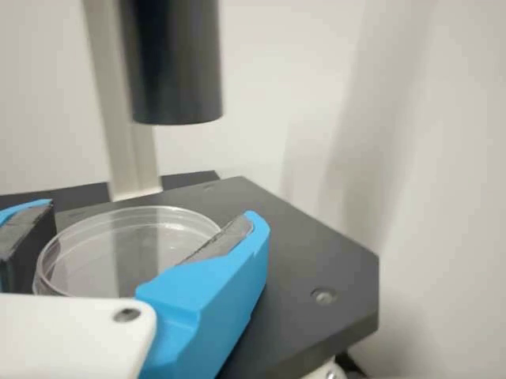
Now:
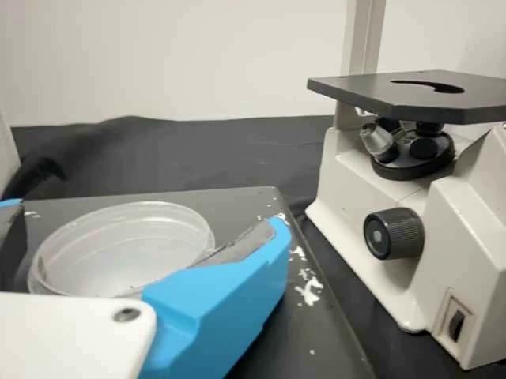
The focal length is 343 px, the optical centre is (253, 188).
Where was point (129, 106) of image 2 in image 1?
out of view
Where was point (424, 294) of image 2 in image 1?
out of view
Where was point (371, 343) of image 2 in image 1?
out of view
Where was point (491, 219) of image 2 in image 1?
out of view
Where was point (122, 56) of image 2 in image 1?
out of view
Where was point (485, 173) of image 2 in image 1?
out of view
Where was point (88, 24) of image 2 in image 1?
out of view
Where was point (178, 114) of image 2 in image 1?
out of view
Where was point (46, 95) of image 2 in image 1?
out of view
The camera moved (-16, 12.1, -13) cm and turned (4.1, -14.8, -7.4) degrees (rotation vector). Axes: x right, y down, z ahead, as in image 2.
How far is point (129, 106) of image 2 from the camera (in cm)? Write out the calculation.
In image 1: out of view, so can't triangulate
Estimated depth ≈ 101.5 cm
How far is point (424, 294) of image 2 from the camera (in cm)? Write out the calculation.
In image 1: out of view, so can't triangulate
Estimated depth ≈ 29.4 cm
